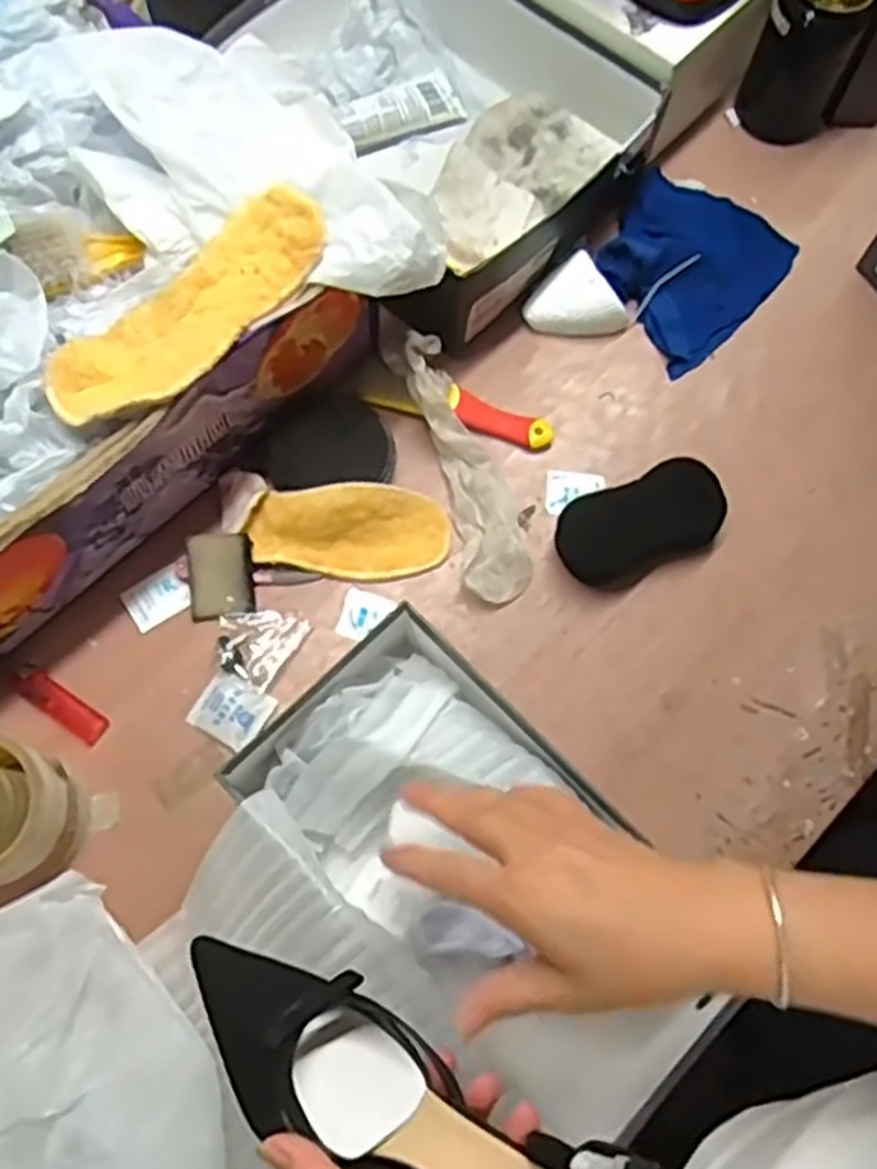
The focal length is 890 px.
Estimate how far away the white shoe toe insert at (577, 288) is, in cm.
72.0
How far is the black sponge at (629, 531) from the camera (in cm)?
65.3
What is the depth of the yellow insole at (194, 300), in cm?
54.6
